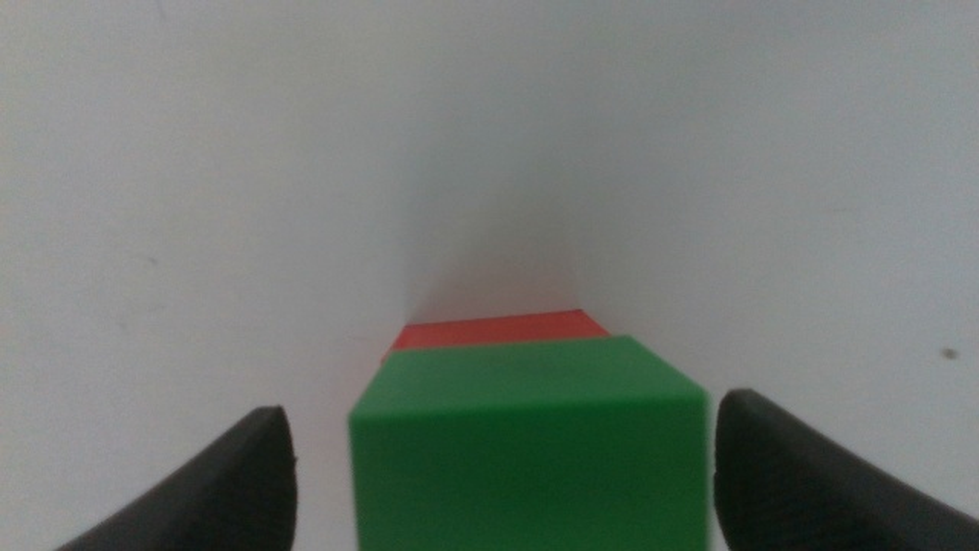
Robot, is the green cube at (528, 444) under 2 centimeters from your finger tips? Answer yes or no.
No
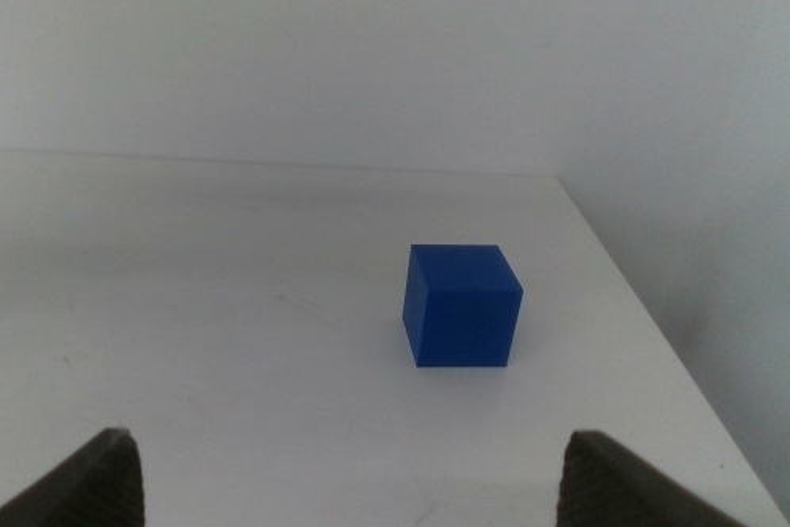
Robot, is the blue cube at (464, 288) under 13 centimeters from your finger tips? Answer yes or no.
No
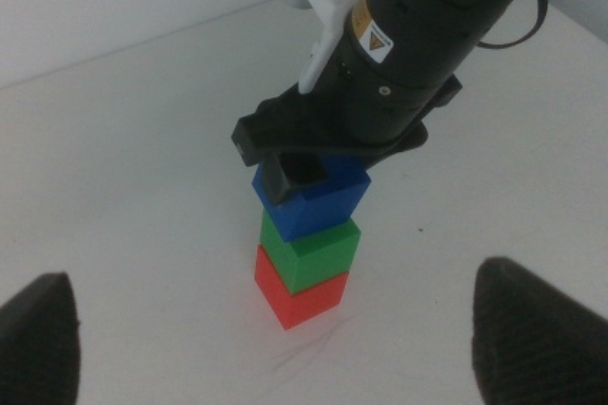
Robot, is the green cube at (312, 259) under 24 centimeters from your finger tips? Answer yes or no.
No
